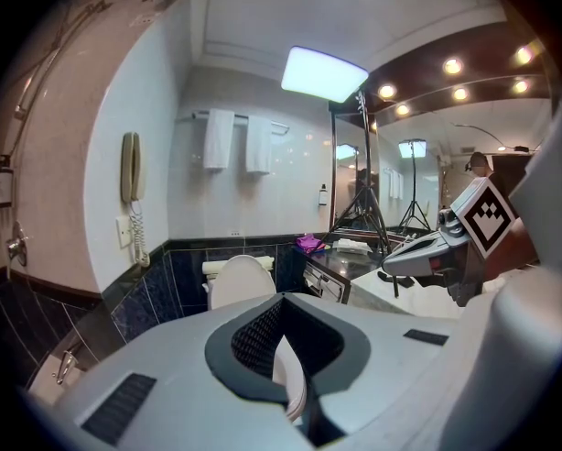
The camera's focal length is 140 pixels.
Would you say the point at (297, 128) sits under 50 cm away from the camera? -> no
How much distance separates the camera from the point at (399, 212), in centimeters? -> approx. 115.9 cm
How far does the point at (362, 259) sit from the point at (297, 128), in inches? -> approx. 39.7 in
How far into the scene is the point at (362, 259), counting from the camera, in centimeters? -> approx. 76.7 cm
